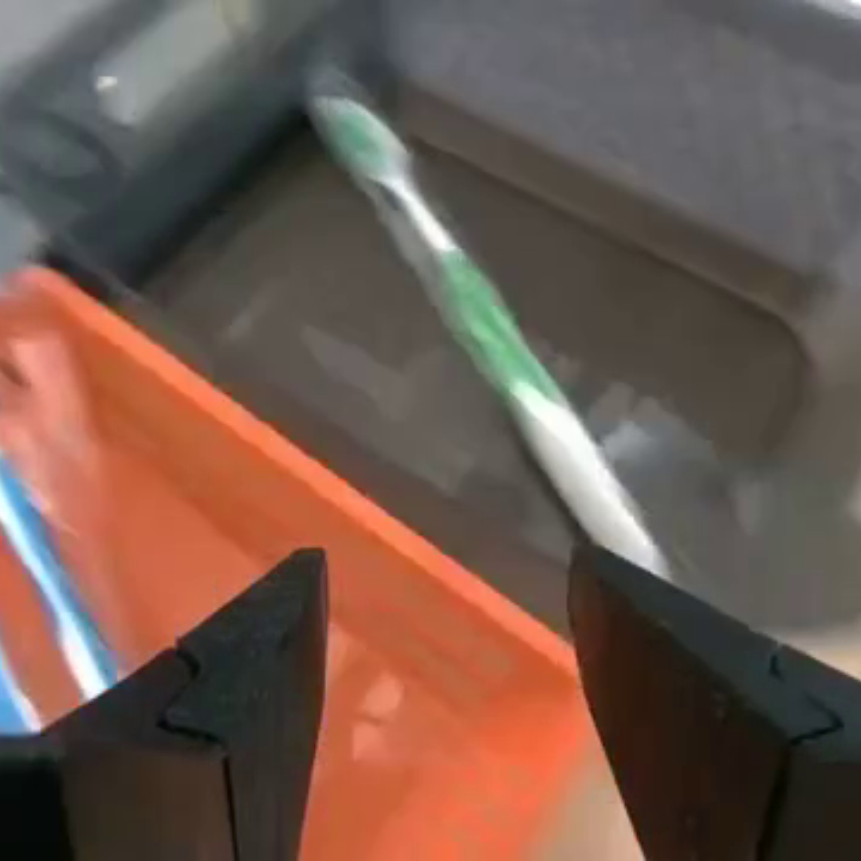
How distant is the grey bin at (x=797, y=285) from the gripper fingertips in mm? Roughly is fine.
175
Along the approach axis only, how far from the fingertips to the green-handled toothbrush in mm? Roughly is fine.
113
How far is the fingertip position from the orange bin at (x=199, y=501) in mm? Roughly is fine.
103
